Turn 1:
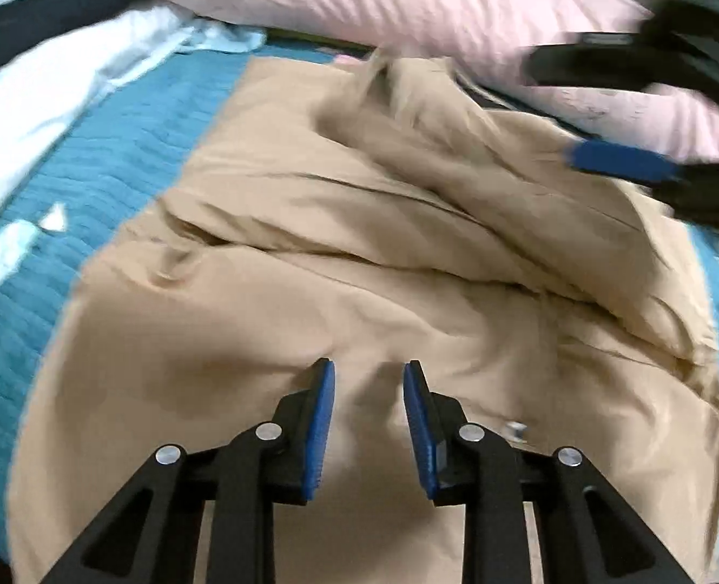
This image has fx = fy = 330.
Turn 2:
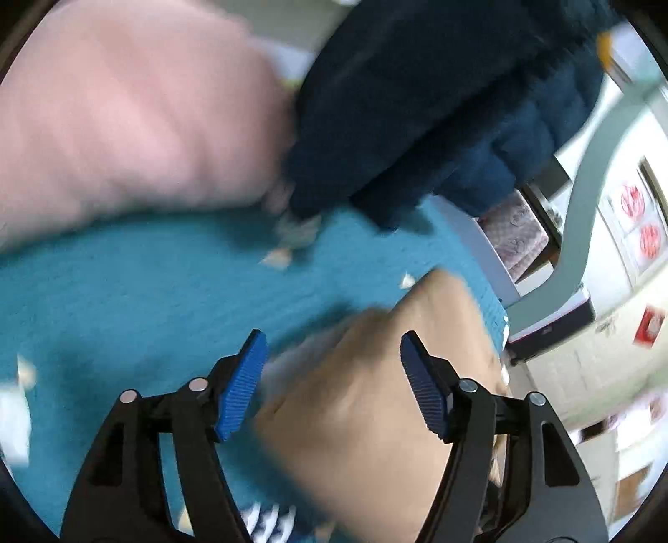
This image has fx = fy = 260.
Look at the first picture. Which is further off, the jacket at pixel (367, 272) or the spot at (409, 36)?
the spot at (409, 36)
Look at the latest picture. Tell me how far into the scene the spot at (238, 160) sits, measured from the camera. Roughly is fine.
25 centimetres
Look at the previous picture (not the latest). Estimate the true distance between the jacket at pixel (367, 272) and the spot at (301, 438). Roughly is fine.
10 centimetres
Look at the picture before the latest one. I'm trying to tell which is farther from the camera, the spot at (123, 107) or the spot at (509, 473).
the spot at (123, 107)
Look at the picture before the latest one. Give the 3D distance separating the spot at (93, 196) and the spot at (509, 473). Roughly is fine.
29 centimetres
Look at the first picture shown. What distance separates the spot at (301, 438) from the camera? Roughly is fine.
8 centimetres
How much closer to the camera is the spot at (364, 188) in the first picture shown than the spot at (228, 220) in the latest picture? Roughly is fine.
16 centimetres
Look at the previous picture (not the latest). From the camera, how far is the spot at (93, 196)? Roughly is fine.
19 centimetres
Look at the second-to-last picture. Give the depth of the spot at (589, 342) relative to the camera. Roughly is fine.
17 centimetres
